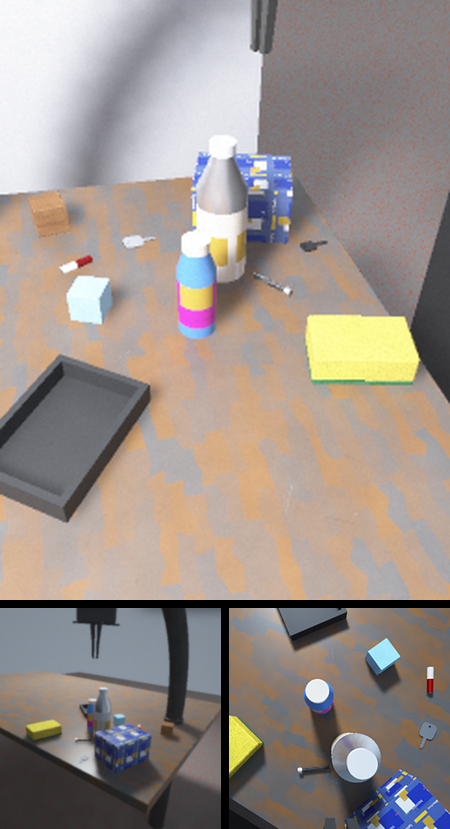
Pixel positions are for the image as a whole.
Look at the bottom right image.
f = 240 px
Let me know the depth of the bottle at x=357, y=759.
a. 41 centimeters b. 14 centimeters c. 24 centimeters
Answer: c
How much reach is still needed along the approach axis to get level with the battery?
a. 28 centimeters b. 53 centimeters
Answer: a
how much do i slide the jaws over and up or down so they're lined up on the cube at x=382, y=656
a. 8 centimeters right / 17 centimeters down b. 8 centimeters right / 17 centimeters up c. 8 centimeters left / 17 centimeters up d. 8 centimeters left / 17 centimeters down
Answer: b
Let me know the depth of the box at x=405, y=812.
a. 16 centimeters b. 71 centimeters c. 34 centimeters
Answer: c
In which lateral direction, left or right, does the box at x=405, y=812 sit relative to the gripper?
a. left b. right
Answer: b
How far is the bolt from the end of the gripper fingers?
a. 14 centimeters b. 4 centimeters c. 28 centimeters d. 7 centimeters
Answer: c
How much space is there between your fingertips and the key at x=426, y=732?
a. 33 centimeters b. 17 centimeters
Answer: a
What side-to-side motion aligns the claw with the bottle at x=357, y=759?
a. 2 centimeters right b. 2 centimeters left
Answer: a
